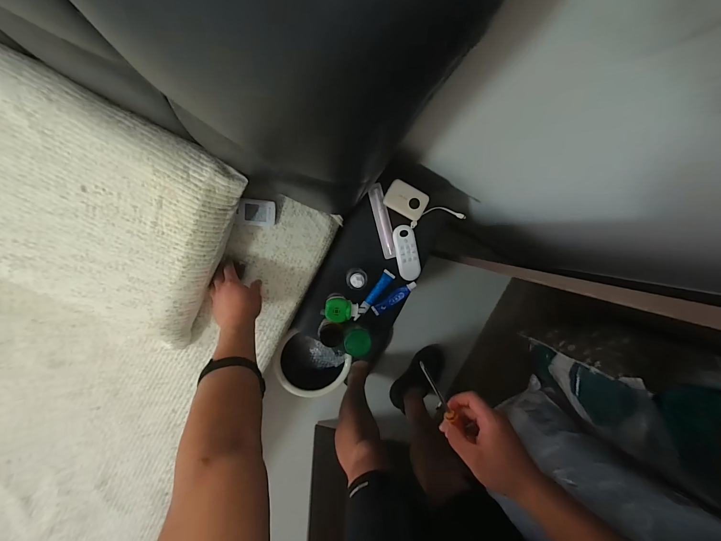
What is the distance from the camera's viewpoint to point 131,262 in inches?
20.78

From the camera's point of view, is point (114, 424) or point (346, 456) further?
point (346, 456)

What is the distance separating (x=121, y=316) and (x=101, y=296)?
0.05 meters

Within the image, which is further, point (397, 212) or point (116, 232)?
point (397, 212)

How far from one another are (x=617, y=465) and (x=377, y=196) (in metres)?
1.04

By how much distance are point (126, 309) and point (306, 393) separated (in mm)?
542

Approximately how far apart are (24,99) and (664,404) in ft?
4.95

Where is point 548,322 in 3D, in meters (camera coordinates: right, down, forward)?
(0.672, 0.186, 1.104)

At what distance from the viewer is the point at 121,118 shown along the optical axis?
470 mm

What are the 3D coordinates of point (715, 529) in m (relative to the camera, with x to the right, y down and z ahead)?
(0.849, 0.619, 0.737)

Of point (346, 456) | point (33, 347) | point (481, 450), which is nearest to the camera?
point (481, 450)

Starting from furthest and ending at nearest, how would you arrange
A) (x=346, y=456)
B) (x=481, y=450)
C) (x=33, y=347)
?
1. (x=346, y=456)
2. (x=33, y=347)
3. (x=481, y=450)

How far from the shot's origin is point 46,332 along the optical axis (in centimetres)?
63.7

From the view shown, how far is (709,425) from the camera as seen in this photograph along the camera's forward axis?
0.77m

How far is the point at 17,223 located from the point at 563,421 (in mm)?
1506

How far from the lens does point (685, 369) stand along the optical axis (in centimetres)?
76.9

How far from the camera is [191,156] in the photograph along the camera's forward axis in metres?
0.49

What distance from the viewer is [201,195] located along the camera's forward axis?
49.0 centimetres

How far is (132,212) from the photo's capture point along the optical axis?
505mm

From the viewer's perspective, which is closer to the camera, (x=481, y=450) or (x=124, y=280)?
(x=481, y=450)

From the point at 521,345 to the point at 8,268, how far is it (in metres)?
1.46

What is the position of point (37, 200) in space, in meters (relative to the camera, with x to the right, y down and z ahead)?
(-0.527, -0.115, 0.503)

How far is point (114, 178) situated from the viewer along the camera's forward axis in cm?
48.8
